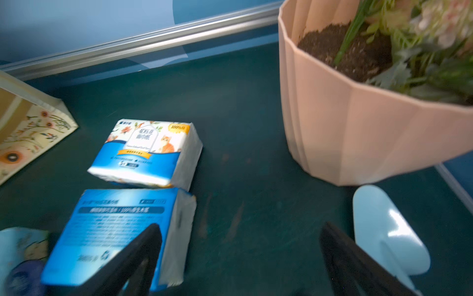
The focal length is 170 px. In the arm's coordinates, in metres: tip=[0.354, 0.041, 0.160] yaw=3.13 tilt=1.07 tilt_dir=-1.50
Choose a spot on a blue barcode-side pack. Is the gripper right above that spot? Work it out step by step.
Blue barcode-side pack: at (115, 230)
Spot straight below the gripper: (253, 251)
Error right in the image: about -0.152 m
Error up in the image: about 0.016 m
Image right, in the arm's axes = (cos(yaw), sin(yaw)) = (cos(3.13), sin(3.13)) = (-1.000, 0.012)
Image up, in the arm's axes = (-sin(yaw), cos(yaw)) = (-0.012, -1.000)
Move = error right * image right + error up * image up = -0.152 * (-1.000, 0.012) + 0.016 * (-0.012, -1.000) = (0.152, -0.018) m
Target = tip + move = (0.354, 0.041) + (0.152, -0.018) = (0.506, 0.023) m
Length of the move = sqrt(0.152^2 + (-0.018)^2) = 0.153 m
Lined up (within 0.02 m)? 0.153 >= 0.02, so no
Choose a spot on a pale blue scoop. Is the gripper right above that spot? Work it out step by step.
Pale blue scoop: at (386, 230)
Spot straight below the gripper: (253, 251)
Error right in the image: about 0.166 m
Error up in the image: about 0.021 m
Image right, in the arm's axes = (cos(yaw), sin(yaw)) = (cos(3.13), sin(3.13)) = (-1.000, 0.012)
Image up, in the arm's axes = (-sin(yaw), cos(yaw)) = (-0.012, -1.000)
Move = error right * image right + error up * image up = 0.166 * (-1.000, 0.012) + 0.021 * (-0.012, -1.000) = (-0.166, -0.019) m
Target = tip + move = (0.354, 0.041) + (-0.166, -0.019) = (0.188, 0.022) m
Length of the move = sqrt((-0.166)^2 + (-0.019)^2) = 0.167 m
Lined up (within 0.02 m)? 0.167 >= 0.02, so no
